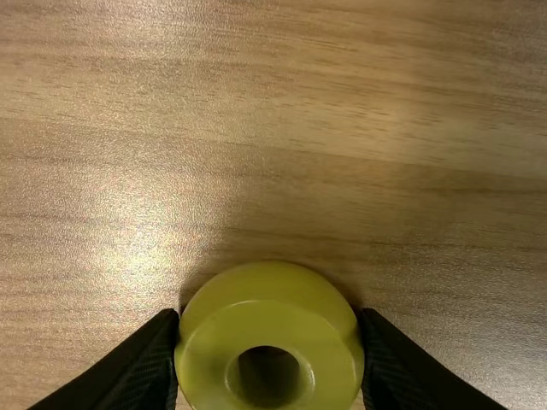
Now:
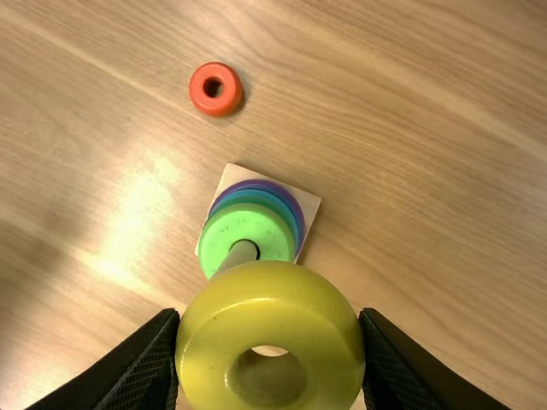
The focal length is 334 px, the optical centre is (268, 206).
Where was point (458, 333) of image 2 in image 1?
out of view
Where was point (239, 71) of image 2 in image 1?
out of view
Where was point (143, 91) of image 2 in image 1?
out of view
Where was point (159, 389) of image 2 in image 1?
on the gripper
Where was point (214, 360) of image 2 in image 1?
moved
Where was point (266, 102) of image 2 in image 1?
out of view
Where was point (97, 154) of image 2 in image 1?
out of view
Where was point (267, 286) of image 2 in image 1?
moved
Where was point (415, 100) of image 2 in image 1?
[210, 167]
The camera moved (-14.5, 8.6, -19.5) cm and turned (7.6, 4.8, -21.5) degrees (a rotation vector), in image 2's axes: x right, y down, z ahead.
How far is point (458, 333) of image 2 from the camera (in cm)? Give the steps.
In image 1: out of view, so can't triangulate
Depth by eye ~ 29.8 cm
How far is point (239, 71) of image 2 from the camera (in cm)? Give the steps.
In image 1: out of view, so can't triangulate
Depth by eye ~ 28.6 cm
